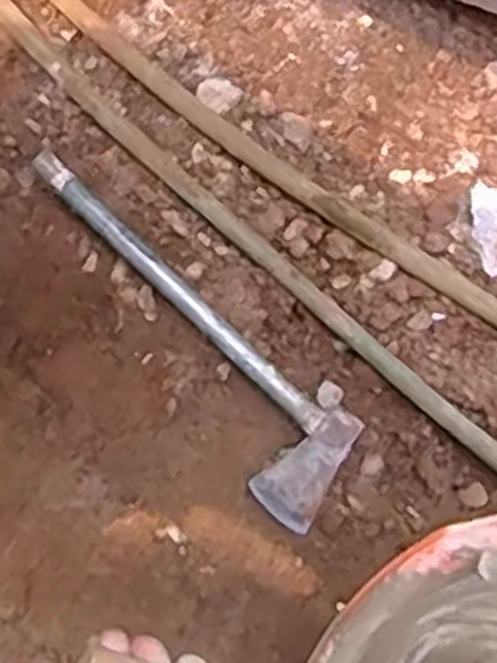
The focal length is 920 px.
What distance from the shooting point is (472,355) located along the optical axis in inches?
27.43

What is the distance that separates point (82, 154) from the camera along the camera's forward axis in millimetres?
727

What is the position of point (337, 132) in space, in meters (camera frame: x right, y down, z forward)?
(0.070, -0.158, 0.716)

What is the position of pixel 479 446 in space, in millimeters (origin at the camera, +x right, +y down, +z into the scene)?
(173, 85, 695)

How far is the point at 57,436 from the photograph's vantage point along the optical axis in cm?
73.7

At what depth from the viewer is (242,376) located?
73.0 centimetres

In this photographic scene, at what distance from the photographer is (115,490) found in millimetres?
723

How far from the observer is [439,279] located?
2.256 feet

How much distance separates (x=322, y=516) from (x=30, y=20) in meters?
0.45

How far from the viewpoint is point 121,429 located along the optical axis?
723mm

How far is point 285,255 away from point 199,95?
0.473 ft

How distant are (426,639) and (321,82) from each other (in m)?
0.41

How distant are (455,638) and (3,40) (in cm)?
55.7

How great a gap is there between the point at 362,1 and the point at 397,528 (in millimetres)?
414

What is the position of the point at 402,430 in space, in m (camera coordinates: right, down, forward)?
(0.120, 0.076, 0.718)

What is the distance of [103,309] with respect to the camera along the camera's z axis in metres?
0.73

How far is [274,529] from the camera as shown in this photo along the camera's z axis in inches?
28.22

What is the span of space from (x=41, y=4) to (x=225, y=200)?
22.0cm
